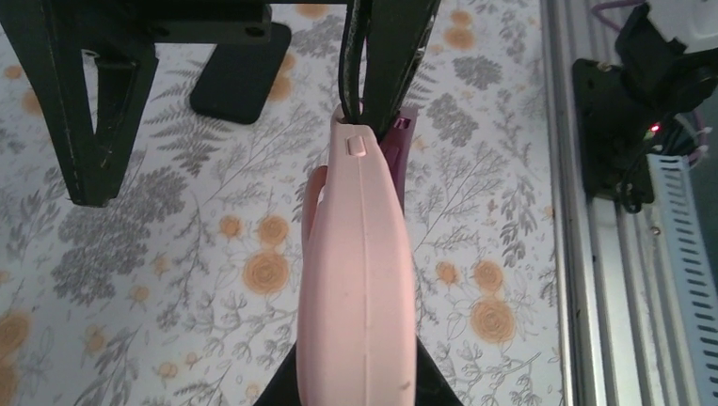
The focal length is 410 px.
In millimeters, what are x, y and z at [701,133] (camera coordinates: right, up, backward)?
(393, 80, -474)

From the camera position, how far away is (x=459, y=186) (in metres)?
0.42

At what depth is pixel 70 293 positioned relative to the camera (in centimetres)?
32.8

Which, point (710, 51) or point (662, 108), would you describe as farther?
point (662, 108)

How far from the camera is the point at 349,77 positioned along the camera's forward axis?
116 mm

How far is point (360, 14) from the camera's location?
0.12m

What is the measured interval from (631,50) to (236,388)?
0.45 metres

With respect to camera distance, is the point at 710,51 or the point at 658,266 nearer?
the point at 710,51

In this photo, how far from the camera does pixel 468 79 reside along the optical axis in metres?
0.49

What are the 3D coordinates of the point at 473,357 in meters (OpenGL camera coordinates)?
(0.096, -0.130, -0.345)

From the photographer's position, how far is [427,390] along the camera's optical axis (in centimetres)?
6.1

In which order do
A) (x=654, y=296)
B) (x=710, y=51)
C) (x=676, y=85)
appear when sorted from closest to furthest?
(x=710, y=51), (x=676, y=85), (x=654, y=296)

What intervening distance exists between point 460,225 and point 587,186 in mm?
151

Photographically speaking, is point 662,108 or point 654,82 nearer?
point 654,82

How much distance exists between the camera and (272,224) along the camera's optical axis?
1.243 feet

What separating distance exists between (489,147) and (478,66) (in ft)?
0.40

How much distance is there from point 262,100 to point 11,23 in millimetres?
329

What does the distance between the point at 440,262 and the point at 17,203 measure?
15.40 inches

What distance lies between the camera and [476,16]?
0.55 metres

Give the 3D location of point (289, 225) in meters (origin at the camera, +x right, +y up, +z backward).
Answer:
(-0.065, -0.021, -0.380)

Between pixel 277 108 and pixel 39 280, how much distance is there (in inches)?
10.57

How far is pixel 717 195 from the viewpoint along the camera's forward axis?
45.0cm

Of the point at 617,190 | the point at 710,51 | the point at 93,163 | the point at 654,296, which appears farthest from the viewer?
the point at 617,190
